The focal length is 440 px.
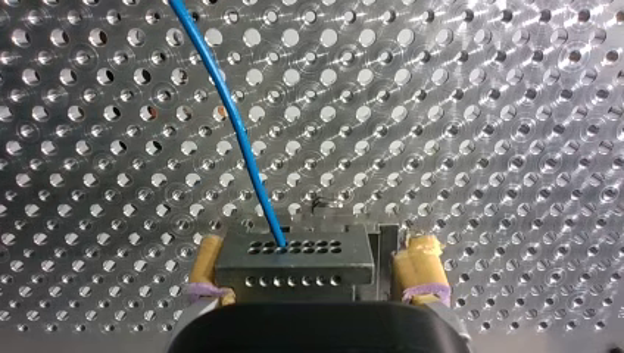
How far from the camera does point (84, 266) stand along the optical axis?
0.296 meters

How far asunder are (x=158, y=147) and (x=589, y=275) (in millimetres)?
304

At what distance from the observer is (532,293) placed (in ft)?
1.045

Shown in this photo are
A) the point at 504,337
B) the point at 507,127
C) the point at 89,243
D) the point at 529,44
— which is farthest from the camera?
the point at 504,337

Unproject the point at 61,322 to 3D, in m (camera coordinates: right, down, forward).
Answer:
(-0.178, 0.094, 0.313)

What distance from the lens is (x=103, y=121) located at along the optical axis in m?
0.258

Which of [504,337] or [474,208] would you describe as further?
[504,337]

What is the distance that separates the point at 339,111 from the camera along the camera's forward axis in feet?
0.848

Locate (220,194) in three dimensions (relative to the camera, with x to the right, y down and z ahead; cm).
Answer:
(-5.9, 0.4, 27.9)

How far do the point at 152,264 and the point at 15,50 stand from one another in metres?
0.147

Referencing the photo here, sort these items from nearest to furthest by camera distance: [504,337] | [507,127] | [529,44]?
[529,44]
[507,127]
[504,337]

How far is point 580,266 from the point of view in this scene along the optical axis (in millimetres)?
310

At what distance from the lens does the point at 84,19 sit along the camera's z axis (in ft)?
0.775

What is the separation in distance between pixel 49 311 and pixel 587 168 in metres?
0.370

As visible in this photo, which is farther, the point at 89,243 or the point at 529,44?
the point at 89,243

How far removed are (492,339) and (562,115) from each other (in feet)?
0.562

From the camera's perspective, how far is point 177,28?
0.784ft

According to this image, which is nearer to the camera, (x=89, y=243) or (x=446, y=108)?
(x=446, y=108)

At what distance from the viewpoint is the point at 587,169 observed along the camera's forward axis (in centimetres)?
28.1

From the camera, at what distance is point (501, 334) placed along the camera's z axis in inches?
13.08

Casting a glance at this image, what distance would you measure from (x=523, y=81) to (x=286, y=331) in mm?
229

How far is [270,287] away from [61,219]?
206 millimetres

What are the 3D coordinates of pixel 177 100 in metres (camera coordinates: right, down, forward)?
(-0.078, -0.051, 0.255)
